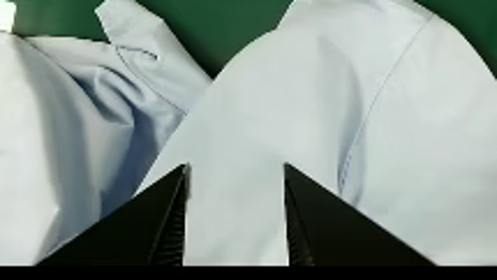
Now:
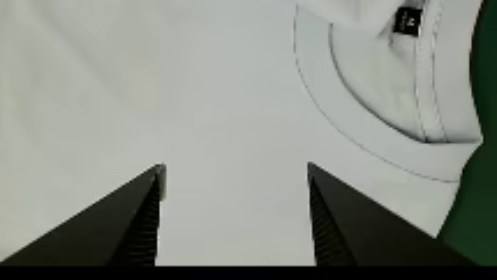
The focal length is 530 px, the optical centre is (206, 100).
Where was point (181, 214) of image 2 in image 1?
out of view
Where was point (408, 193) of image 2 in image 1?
out of view
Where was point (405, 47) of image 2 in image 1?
out of view
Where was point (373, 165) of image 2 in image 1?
out of view
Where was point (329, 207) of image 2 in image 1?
on the gripper
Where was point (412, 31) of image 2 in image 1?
out of view
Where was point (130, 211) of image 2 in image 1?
on the gripper
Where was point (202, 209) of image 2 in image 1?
out of view
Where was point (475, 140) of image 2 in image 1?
out of view
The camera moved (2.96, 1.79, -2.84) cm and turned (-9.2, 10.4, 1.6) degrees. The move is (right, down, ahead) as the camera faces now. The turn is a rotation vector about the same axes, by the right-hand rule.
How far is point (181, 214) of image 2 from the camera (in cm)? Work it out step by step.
In image 1: out of view, so can't triangulate
Depth ≈ 36.2 cm
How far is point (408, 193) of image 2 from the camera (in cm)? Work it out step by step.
In image 1: out of view, so can't triangulate
Depth ≈ 31.6 cm
